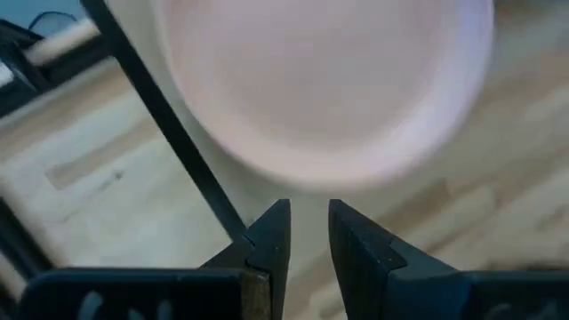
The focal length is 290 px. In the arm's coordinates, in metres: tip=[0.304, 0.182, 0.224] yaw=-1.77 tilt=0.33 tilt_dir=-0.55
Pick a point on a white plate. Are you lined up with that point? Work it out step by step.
White plate: at (329, 84)
Spot straight below the gripper: (287, 185)
Error right in the image ≈ 0.028 m
Error up in the image ≈ 0.067 m
Image right, in the arm's axes = (cos(yaw), sin(yaw)) = (cos(-1.77), sin(-1.77)) = (-0.198, -0.980)
Image up, in the arm's axes = (-sin(yaw), cos(yaw)) = (0.980, -0.198)
Move = error right · image right + error up · image up = 0.028 · (-0.198, -0.980) + 0.067 · (0.980, -0.198) = (0.060, -0.041) m
Goal = tip + move = (0.304, 0.182) + (0.060, -0.041) = (0.364, 0.141) m
Length of the move = √(0.060² + (-0.041)²) = 0.073 m
Lined up (within 0.02 m)? 0.073 ≥ 0.02, so no
